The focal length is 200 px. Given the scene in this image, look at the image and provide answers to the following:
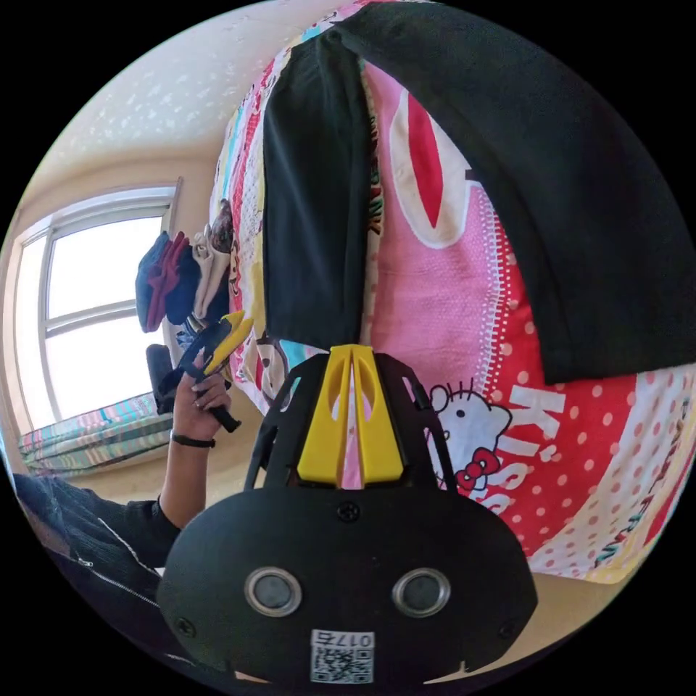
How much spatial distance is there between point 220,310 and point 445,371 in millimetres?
631

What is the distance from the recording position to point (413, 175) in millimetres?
115

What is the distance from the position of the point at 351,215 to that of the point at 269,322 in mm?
188

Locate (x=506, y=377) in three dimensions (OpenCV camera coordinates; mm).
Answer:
(85, 12, 90)

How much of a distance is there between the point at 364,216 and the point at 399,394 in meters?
0.15

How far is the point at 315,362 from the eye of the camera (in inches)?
4.09

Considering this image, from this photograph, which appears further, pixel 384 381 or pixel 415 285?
pixel 415 285

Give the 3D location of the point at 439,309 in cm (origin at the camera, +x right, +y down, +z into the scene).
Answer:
(5.9, -2.9, 12.1)

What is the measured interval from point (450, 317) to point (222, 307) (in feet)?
2.04

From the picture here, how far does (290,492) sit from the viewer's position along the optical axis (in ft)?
0.16

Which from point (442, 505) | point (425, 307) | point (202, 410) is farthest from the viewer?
point (202, 410)

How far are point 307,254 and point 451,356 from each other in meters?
0.18

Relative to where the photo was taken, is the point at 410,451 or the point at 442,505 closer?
the point at 442,505

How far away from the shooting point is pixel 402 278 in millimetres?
140

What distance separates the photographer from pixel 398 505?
0.04 m

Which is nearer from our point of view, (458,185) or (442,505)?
(442,505)

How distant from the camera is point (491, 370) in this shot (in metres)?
0.10

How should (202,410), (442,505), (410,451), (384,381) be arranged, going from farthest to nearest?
1. (202,410)
2. (384,381)
3. (410,451)
4. (442,505)

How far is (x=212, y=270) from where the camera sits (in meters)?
0.46

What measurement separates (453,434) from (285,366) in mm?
227

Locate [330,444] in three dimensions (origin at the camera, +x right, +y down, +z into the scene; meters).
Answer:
(-0.006, 0.032, 0.067)

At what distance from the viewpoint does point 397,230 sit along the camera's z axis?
0.14 metres

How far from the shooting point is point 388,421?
0.07m
